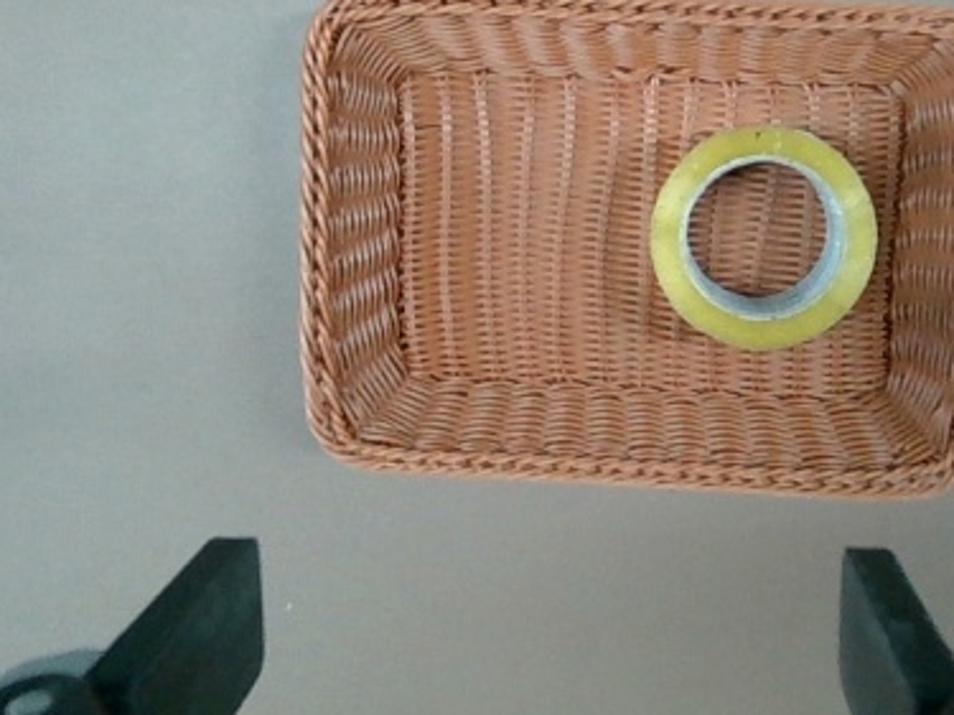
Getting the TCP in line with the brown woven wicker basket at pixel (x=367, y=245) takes 122 millimetres to the left and 22 millimetres up.
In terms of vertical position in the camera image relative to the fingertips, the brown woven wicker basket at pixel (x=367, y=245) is further up.
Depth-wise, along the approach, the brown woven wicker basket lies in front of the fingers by 363 millimetres.
